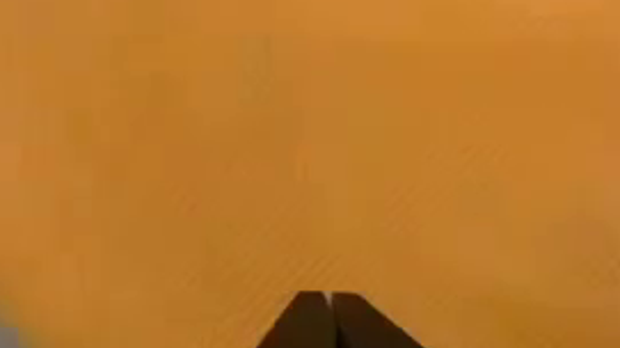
Q: Looking at this photo, what's the depth of the spot at [406, 56]? No need to be exact.
A: 15 centimetres.
Q: Does the spot at [369, 342] appear deeper in the image than the spot at [403, 136]? True or false?
A: False.
Q: Is the spot at [433, 314] nearer than 30 centimetres to the camera or not? True or false?
A: True.
Q: Measure how far the spot at [483, 294] and the spot at [406, 56] are from each other. No need to be exact.
A: 5 centimetres.
Q: depth of the spot at [483, 294]
No need to be exact.
A: 14 centimetres.
Q: Work out how far the spot at [287, 282] is from the spot at [477, 78]. No need to be exact.
A: 6 centimetres.
Q: Estimate the distance from the camera to the spot at [287, 282]. No need to be exact.
A: 14 centimetres.
